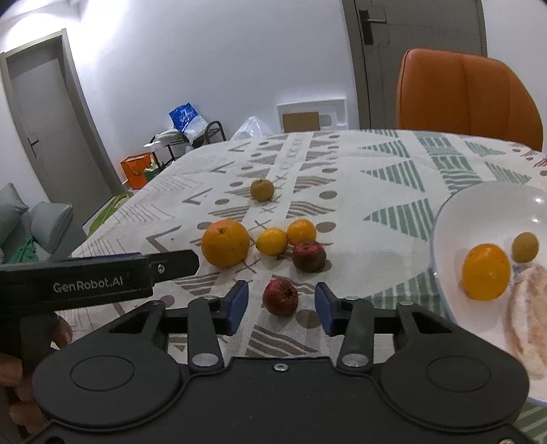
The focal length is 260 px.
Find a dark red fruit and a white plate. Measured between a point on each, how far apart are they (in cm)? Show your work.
Dark red fruit: pixel (280, 298), depth ≈ 16.0 cm
White plate: pixel (494, 211), depth ≈ 16.5 cm
Offset across the image ≈ 19.6 cm
Depth offset = 16.5 - 16.0 = 0.5 cm
Straight-line distance = √(offset across the image² + depth offset²) = √(19.6² + 0.5²) = 19.6 cm
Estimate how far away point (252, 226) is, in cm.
24.6
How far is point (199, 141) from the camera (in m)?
1.751
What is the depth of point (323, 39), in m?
1.202
